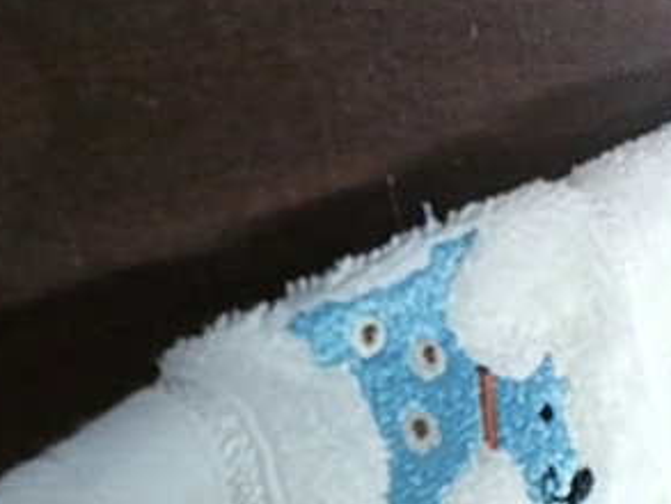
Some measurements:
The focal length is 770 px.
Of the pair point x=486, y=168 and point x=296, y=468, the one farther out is point x=486, y=168.
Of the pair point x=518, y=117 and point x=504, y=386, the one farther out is point x=518, y=117.
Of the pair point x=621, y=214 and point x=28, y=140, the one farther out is point x=621, y=214.
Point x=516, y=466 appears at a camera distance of 0.10 m.
